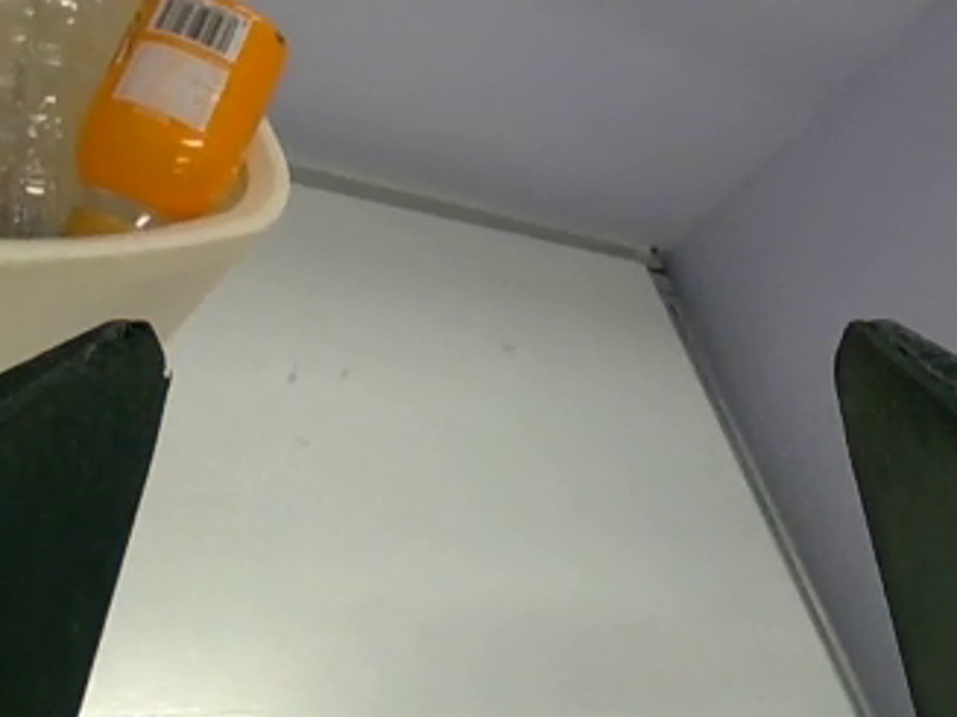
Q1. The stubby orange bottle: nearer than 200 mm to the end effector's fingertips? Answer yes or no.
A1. No.

